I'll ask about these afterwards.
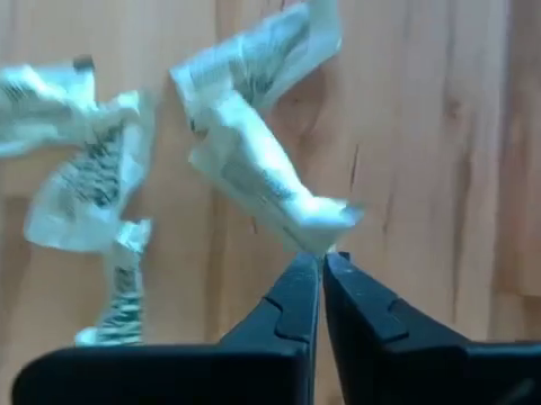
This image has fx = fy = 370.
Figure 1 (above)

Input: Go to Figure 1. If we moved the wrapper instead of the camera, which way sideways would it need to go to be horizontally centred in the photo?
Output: Right.
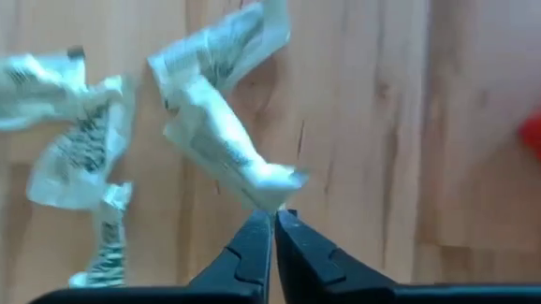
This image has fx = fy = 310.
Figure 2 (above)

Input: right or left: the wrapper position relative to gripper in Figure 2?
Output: Left.
